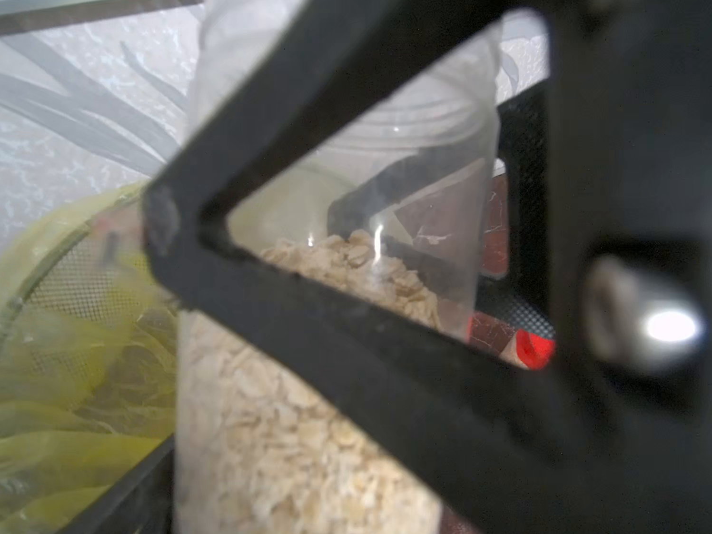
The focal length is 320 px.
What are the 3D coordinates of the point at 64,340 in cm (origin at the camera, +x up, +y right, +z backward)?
(-4.6, -19.6, -22.1)

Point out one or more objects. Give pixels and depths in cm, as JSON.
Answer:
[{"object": "crinkled yellow liner", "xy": [56, 378], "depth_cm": 20.7}, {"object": "oatmeal", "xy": [294, 466], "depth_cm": 5.8}]

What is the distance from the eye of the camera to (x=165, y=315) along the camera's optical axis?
1.020ft

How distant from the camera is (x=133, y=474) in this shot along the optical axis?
72mm

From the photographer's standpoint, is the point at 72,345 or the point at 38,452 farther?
the point at 72,345

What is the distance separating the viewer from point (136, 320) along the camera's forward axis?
0.929ft

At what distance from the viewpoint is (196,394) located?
6.9 cm

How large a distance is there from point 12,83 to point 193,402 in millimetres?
425

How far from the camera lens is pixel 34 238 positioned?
22.0 centimetres

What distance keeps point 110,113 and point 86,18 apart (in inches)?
3.30

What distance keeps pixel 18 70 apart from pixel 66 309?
246 mm

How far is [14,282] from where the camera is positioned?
0.674ft

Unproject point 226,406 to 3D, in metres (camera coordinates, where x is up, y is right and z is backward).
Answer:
(-0.026, -0.025, -0.064)

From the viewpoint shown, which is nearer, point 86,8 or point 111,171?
point 86,8

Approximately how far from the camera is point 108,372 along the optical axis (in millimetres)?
248

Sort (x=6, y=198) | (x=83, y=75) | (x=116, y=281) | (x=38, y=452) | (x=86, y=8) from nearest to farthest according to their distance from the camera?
1. (x=38, y=452)
2. (x=116, y=281)
3. (x=86, y=8)
4. (x=83, y=75)
5. (x=6, y=198)

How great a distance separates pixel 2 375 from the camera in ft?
0.599

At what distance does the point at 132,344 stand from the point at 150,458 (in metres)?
0.243
